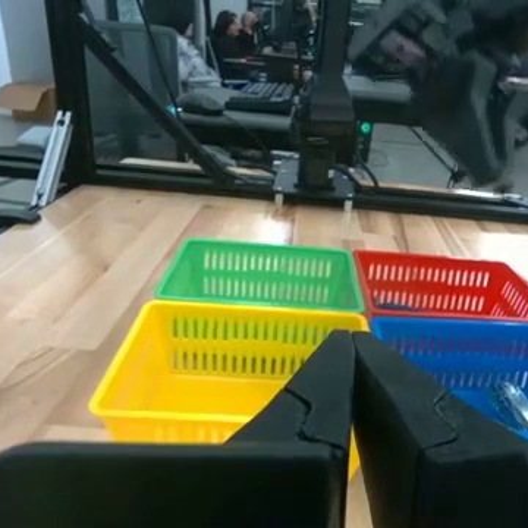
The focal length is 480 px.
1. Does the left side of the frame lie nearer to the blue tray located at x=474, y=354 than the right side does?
no
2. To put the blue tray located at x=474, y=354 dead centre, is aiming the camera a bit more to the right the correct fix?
yes
